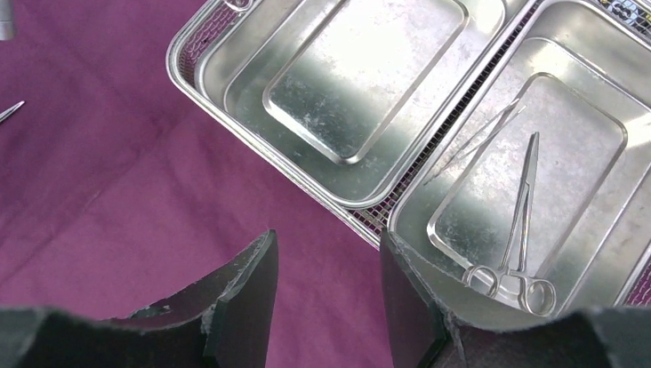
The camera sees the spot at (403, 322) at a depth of 9.7 centimeters.
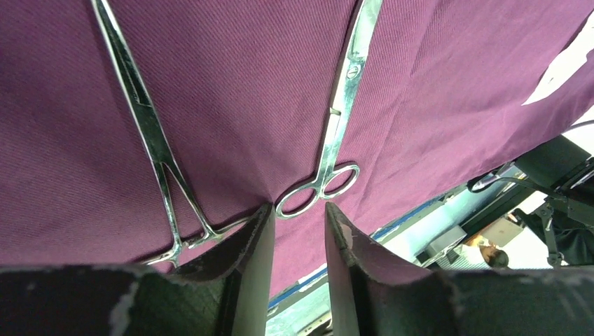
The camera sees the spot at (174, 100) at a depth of 7.6 centimeters.
